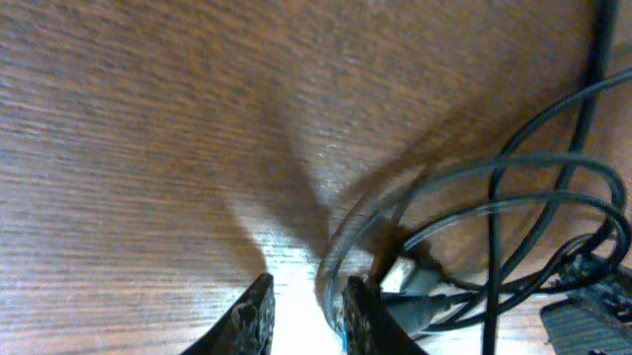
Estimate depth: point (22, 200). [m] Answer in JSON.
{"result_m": 0.065}

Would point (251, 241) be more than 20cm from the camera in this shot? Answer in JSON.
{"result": false}

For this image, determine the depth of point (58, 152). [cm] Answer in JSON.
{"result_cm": 6.4}

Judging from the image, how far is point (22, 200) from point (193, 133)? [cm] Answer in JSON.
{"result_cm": 3.7}

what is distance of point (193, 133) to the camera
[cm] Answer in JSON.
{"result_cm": 7.1}

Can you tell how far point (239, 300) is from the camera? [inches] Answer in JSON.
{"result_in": 2.9}

